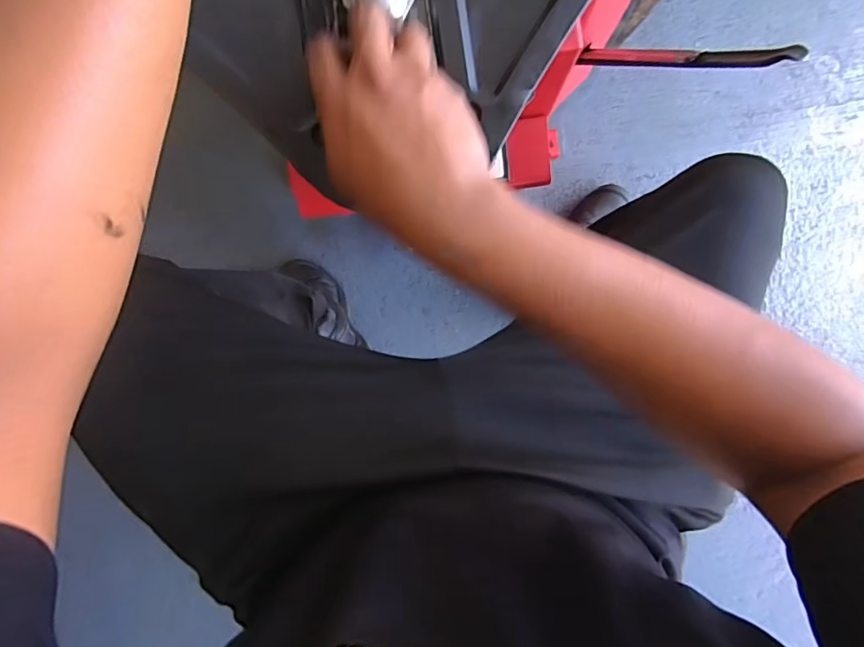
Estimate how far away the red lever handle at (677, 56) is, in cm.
58.2
